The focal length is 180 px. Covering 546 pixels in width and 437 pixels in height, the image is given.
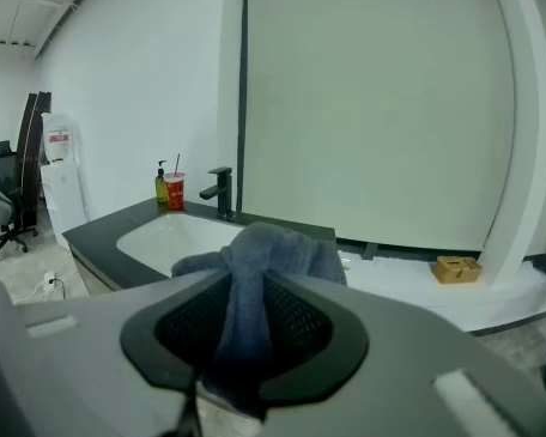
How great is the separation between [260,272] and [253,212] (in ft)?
3.049

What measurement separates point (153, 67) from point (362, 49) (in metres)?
1.027

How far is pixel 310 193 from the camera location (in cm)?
90.9

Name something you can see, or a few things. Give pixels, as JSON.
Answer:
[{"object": "box", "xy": [457, 268]}]

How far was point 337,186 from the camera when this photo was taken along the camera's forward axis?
0.859 m

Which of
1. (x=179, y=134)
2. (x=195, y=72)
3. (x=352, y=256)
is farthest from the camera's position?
(x=352, y=256)

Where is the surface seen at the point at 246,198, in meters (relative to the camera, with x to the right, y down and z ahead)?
(-0.152, -0.114, 1.008)

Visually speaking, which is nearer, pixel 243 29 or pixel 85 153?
pixel 243 29

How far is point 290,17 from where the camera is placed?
1.748 ft

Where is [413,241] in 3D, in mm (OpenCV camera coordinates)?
(755, 148, 868)

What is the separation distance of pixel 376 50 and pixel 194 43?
0.828m

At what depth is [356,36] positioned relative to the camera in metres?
0.520

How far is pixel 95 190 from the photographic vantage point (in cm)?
109.2

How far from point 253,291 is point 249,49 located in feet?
3.407

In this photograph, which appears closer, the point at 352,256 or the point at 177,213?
the point at 177,213

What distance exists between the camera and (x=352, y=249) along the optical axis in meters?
1.036

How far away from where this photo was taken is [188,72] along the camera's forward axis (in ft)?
1.898

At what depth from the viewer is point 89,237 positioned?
15.37 inches
